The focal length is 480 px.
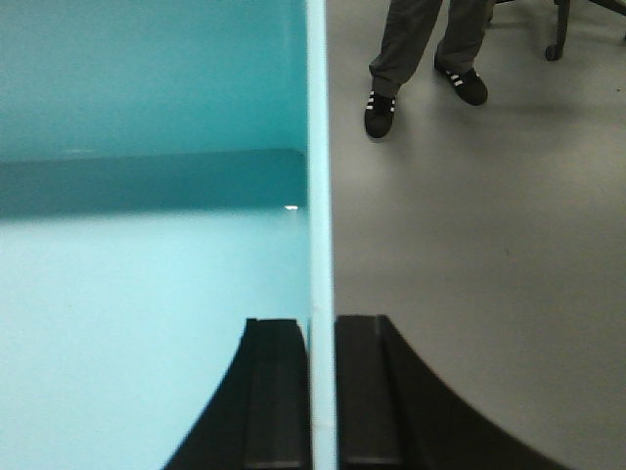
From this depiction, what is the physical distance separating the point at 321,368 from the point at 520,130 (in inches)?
65.71

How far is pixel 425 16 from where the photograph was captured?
4.689 ft

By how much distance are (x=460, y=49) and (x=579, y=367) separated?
3.422 ft

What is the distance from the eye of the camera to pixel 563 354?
1.178 metres

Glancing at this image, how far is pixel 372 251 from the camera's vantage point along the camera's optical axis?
1.366 m

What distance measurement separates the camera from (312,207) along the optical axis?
130mm

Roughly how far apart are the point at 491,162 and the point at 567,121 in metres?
0.318

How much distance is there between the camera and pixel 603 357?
116.8 centimetres

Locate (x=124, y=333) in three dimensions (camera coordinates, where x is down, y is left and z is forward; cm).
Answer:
(5.3, 8.6, 22.5)

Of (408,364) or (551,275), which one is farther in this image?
(551,275)

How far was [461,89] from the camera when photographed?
5.499 feet

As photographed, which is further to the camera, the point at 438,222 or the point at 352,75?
the point at 352,75

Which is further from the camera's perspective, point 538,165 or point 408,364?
point 538,165

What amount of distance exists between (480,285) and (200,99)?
1167 millimetres

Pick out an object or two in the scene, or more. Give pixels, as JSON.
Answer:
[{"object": "blue bin", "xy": [147, 294]}]

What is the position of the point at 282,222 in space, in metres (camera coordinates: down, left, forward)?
(0.002, 0.014, 0.242)

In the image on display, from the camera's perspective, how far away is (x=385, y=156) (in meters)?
1.560

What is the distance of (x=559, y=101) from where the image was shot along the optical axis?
164.9cm
